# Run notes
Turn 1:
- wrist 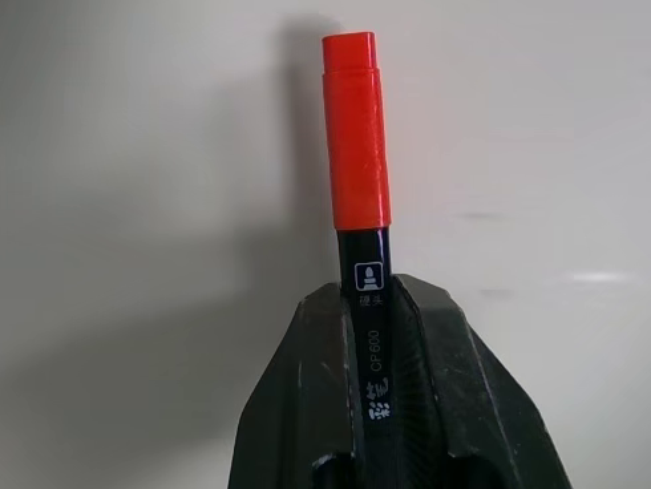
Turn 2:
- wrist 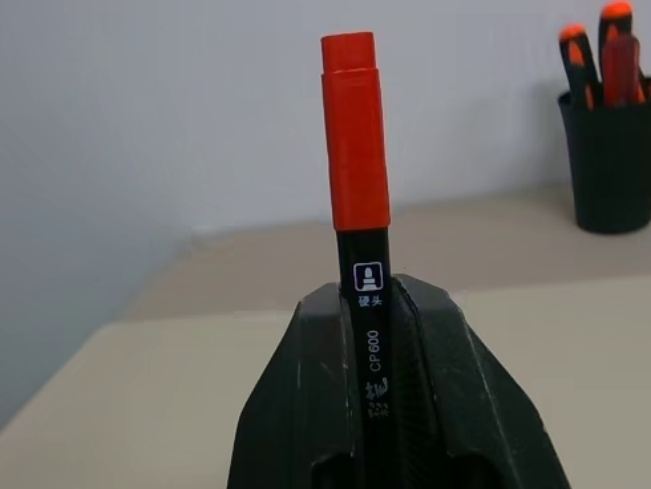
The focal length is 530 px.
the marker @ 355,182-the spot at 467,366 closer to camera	spot at 467,366
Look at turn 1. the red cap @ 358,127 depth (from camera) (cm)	9.3
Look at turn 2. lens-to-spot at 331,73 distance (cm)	9.3
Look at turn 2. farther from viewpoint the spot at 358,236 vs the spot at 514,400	spot at 358,236
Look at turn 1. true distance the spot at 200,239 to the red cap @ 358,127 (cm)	4.2
